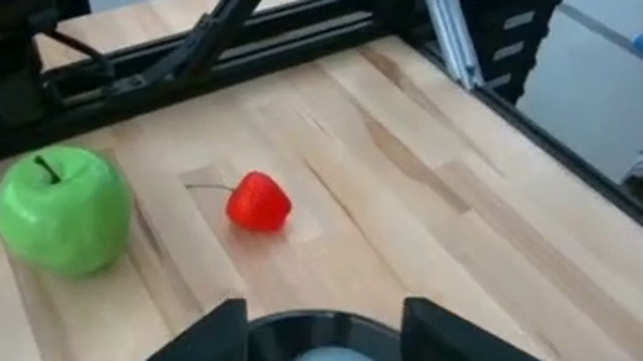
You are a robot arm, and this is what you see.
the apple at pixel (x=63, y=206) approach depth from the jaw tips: 22.0 centimeters
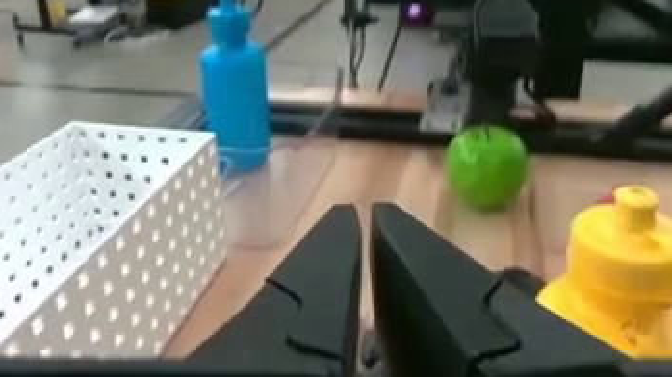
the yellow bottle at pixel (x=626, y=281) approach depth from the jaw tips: 11.5 centimeters
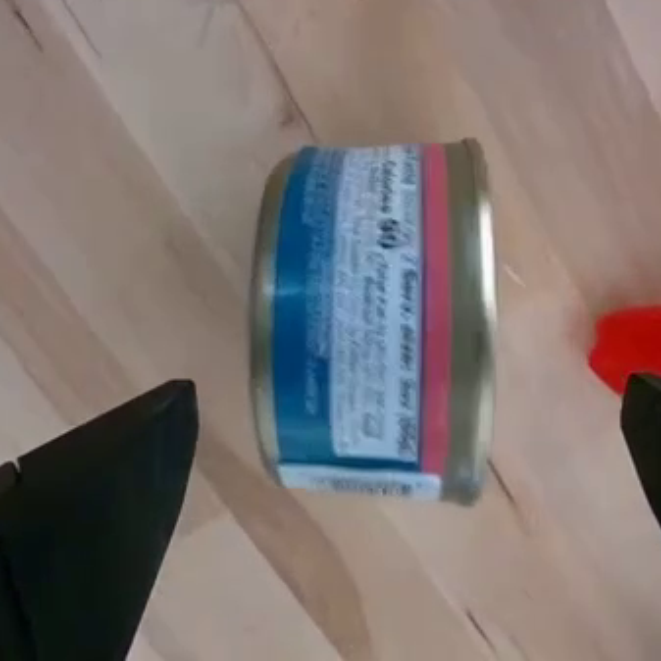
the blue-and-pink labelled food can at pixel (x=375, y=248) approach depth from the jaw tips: 1.8 centimeters
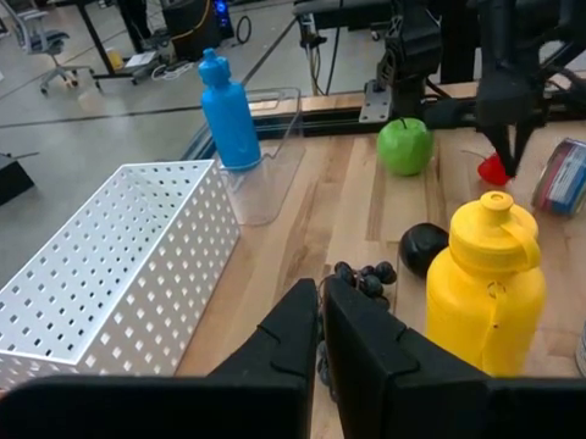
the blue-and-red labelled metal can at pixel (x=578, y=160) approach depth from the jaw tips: 31.7 centimeters
